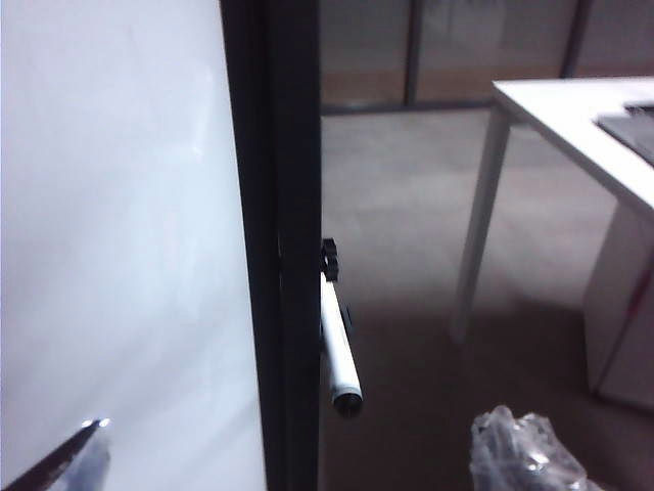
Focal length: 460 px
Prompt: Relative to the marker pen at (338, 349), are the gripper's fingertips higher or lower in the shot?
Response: lower

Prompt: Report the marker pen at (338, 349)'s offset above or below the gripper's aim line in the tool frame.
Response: 107 mm down

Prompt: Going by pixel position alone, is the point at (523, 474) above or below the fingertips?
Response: below

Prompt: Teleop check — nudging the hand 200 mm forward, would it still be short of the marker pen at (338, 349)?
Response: no

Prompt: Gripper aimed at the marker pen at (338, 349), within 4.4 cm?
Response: no

